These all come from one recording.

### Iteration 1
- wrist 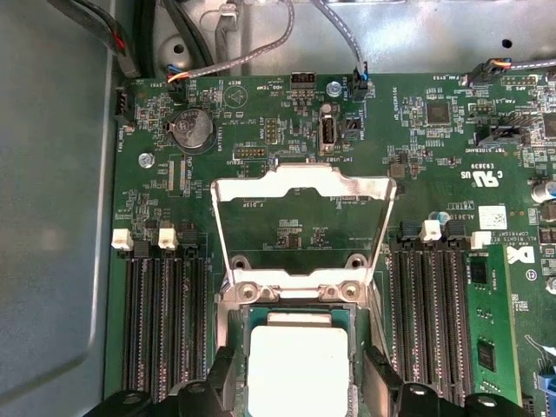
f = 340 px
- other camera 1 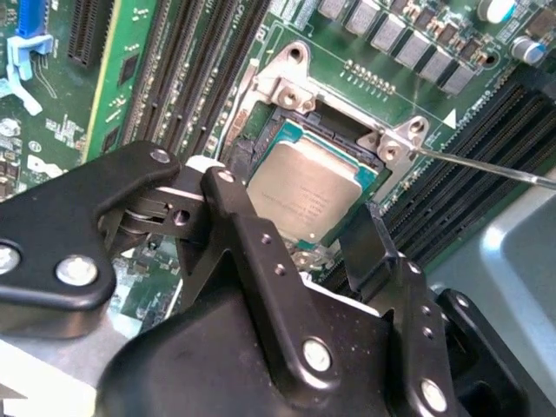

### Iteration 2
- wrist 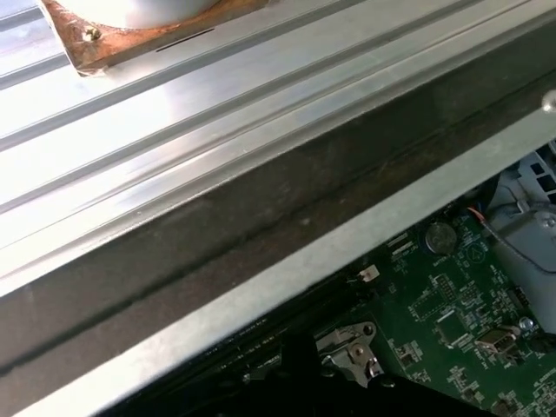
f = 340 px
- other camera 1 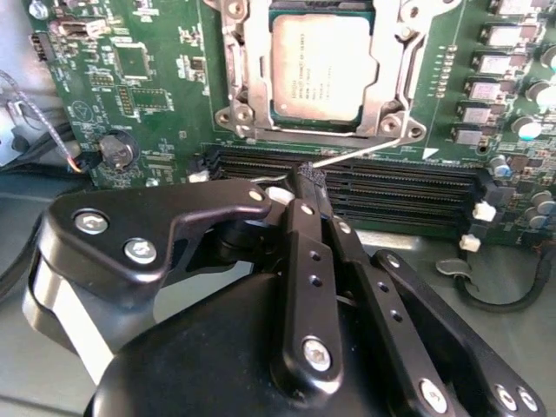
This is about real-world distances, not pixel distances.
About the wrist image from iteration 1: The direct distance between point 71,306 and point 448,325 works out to 6 inches.
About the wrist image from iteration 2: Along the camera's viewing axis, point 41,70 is 9 inches out.
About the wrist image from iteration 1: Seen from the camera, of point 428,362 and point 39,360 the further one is point 428,362.
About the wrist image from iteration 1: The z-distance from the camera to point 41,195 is 5 inches.
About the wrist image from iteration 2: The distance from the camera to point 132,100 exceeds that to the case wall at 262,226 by 7 inches.
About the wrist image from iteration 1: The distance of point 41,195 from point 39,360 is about 2 inches.
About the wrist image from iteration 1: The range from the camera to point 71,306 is 5 inches.
